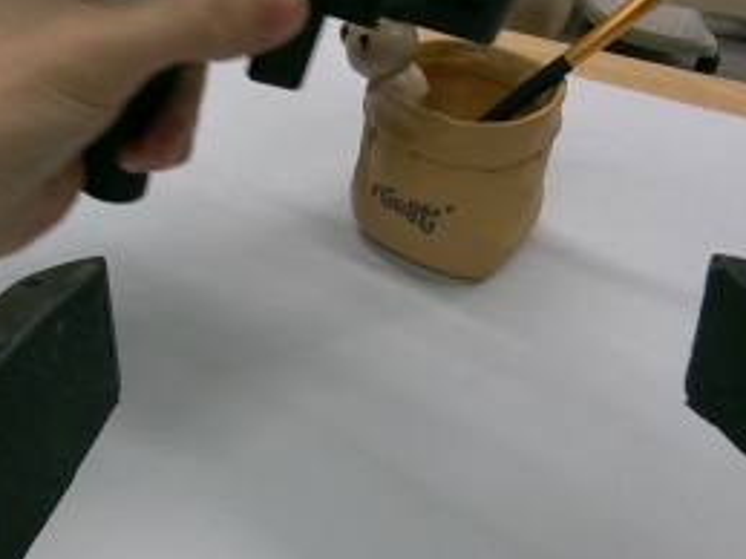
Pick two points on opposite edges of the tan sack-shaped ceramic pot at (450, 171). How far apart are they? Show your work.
True size ≈ 7.3 cm
Edges: (363, 135), (542, 178)
Size in pixels = √((542 − 363)² + (178 − 135)²) = 184 px
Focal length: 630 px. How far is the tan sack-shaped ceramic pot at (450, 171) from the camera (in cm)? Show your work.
Depth = focal length × true size ÷ size in pixels = 630 × 7.3 ÷ 184 = 25.0 cm
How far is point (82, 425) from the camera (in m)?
0.081
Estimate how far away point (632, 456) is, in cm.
20.3
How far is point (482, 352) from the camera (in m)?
0.238
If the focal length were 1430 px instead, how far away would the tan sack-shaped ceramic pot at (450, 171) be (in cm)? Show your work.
Depth = focal length × true size ÷ size in pixels = 1430 × 7.3 ÷ 184 = 56.7 cm
